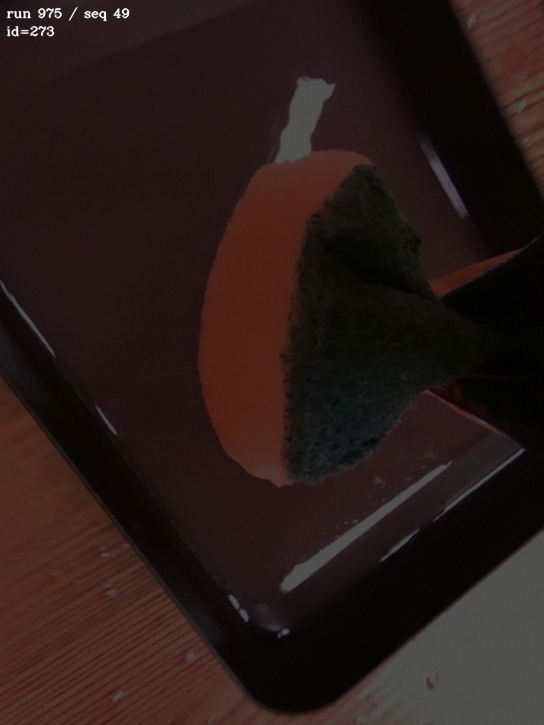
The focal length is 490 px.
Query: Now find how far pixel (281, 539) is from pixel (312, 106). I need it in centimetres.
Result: 17.5cm.
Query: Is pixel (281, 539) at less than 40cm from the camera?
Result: Yes.
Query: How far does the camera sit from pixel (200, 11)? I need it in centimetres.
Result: 17.7cm.
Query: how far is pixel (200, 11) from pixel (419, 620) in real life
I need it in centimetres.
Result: 24.1cm.
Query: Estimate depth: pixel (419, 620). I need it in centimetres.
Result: 18.4cm.
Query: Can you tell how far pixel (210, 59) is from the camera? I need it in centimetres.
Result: 18.0cm.
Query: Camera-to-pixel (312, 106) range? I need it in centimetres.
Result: 19.0cm.
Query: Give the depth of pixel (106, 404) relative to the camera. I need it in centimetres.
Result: 18.2cm.
